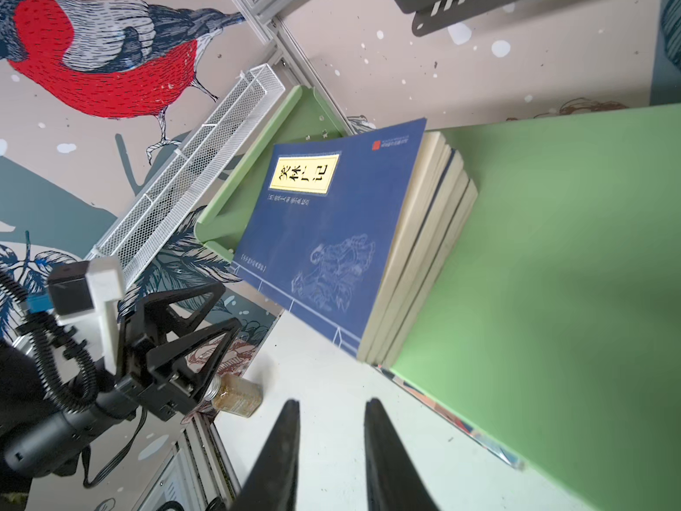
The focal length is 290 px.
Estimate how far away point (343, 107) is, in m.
0.71
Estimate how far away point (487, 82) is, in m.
0.46
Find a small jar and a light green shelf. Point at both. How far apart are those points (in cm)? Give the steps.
Small jar: at (238, 396), depth ≈ 56.4 cm
Light green shelf: at (593, 259), depth ≈ 14.8 cm
Difference across the image ≈ 40.9 cm
Depth difference = 56.4 - 14.8 = 41.6 cm
Distance = √(difference across the image² + depth difference²) = √(40.9² + 41.6²) = 58.3 cm
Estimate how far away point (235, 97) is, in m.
0.57
